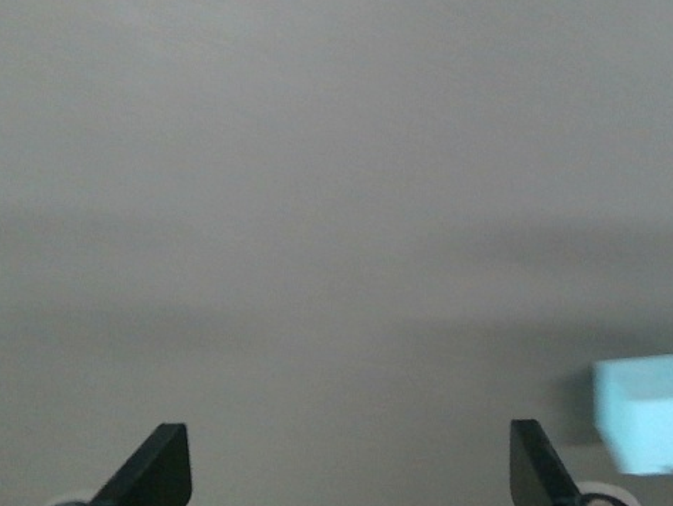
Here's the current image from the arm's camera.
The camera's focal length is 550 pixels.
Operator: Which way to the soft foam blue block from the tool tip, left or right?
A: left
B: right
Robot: B
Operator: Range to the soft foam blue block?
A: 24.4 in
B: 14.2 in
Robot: B
